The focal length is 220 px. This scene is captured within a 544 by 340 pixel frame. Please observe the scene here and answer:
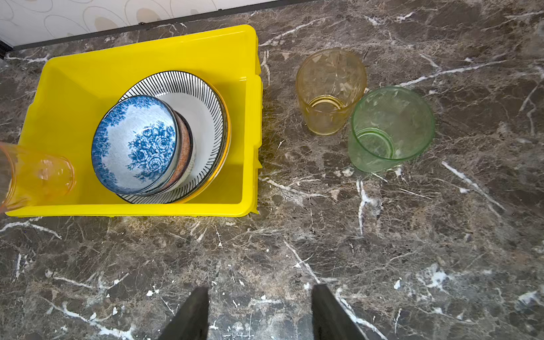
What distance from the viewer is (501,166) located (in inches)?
12.24

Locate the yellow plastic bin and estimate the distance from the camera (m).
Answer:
[134,210], 0.264 m

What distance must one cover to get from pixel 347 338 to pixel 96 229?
45.4 cm

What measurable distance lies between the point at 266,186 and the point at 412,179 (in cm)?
20.6

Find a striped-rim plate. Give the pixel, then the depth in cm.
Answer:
[207,117], 34.6 cm

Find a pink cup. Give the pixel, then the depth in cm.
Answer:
(16, 176), 24.8 cm

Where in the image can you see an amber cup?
(331, 89)

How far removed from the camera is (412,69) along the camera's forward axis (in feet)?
1.192

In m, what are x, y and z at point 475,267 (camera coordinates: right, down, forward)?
(0.247, 0.112, 0.288)

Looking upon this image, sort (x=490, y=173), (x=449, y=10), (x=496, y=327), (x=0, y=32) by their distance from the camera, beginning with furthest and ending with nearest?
(x=0, y=32), (x=449, y=10), (x=490, y=173), (x=496, y=327)

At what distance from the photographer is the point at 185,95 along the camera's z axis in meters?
0.359

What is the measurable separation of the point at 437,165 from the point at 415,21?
231 mm

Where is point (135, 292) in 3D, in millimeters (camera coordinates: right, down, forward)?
(-214, 180, 339)

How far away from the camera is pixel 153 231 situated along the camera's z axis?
35.9cm

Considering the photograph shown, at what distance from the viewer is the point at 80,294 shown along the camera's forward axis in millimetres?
351

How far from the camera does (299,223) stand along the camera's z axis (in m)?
0.330

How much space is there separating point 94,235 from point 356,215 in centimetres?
43.3

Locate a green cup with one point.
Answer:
[391,128]

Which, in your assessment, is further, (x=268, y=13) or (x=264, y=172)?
(x=268, y=13)

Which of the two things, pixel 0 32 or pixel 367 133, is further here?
pixel 0 32

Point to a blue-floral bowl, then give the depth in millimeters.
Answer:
(136, 145), 306 millimeters

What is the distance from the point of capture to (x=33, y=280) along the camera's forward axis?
1.212ft

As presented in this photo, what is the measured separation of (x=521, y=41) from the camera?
1.141 feet
